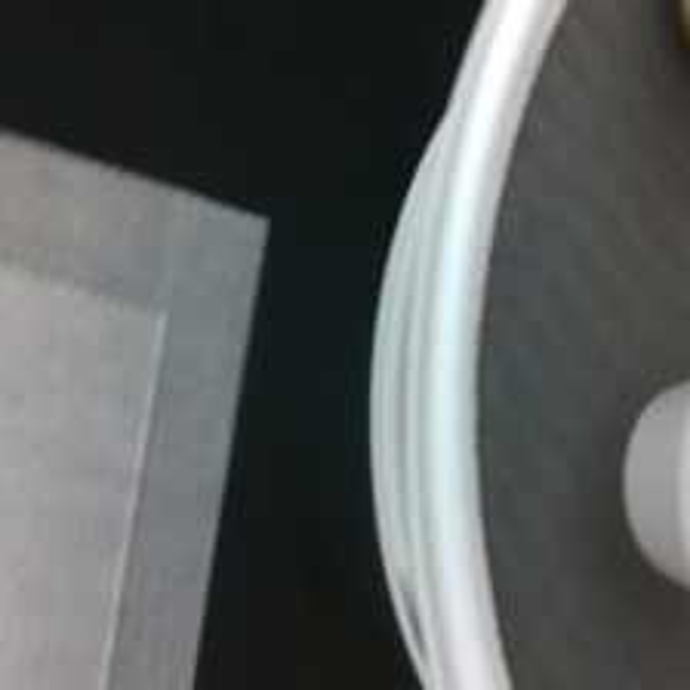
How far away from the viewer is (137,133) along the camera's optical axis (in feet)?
1.28

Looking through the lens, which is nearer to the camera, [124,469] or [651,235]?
[651,235]

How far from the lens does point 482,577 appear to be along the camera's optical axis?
21.1 centimetres

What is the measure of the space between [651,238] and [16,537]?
30.5cm

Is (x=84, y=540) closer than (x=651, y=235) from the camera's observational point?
No

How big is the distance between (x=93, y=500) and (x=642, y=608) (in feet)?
0.87

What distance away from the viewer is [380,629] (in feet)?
1.24

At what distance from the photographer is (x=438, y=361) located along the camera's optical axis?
206 millimetres

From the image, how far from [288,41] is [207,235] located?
0.08m

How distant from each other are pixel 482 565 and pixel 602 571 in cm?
3.5

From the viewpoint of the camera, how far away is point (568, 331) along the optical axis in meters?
0.22

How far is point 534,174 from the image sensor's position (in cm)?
22.0

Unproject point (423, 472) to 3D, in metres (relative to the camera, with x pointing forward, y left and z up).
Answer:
(0.211, -0.019, -0.024)

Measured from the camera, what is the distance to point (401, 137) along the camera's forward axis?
39.7 centimetres

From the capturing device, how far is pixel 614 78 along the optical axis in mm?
223

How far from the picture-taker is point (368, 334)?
1.277 ft

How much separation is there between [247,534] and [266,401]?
0.04 m

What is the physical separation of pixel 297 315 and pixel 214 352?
0.04 metres

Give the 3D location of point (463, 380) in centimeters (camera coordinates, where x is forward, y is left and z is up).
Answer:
(20.9, -3.0, -0.6)

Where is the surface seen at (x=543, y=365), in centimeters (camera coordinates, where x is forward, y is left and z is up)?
(21.9, -5.4, -0.4)
